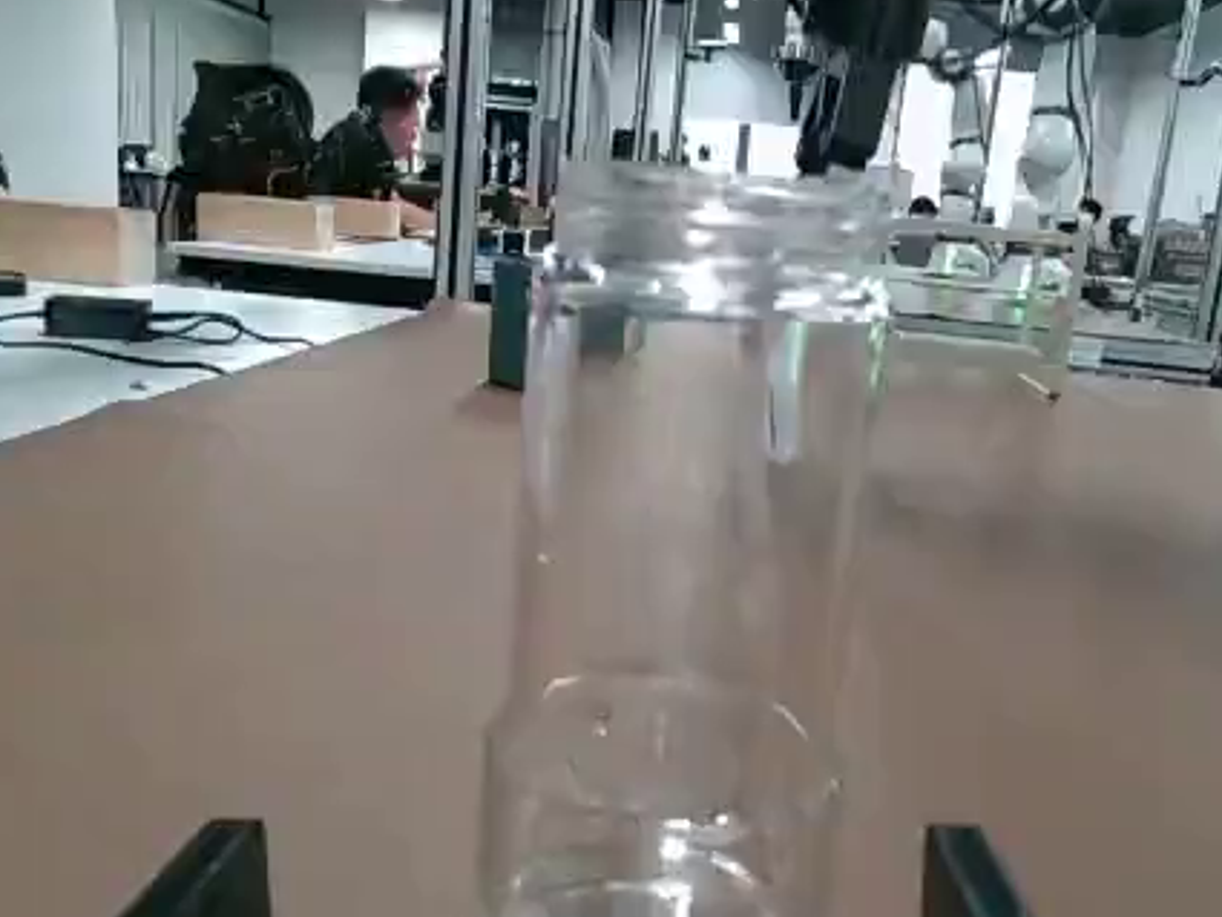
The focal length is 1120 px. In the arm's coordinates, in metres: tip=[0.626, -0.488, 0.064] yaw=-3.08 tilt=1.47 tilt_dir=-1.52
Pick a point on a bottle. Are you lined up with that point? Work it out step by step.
Bottle: pixel (705, 309)
Going straight down, the gripper lands at: (604, 837)
Gap right in the image ~ 0.007 m
Gap up in the image ~ 0.004 m
Image right, in the arm's axes = (cos(yaw), sin(yaw)) = (cos(-3.08), sin(-3.08)) = (-0.998, -0.062)
Image up, in the arm's axes = (-sin(yaw), cos(yaw)) = (0.062, -0.998)
Move = gap right * image right + gap up * image up = 0.007 * (-0.998, -0.062) + 0.004 * (0.062, -0.998) = (-0.007, -0.004) m
Goal = tip + move = (0.626, -0.488) + (-0.007, -0.004) = (0.619, -0.492) m
Length of the move = sqrt((-0.007)**2 + (-0.004)**2) = 0.008 m
Lined up (within 0.02 m)? 0.008 < 0.02, so yes
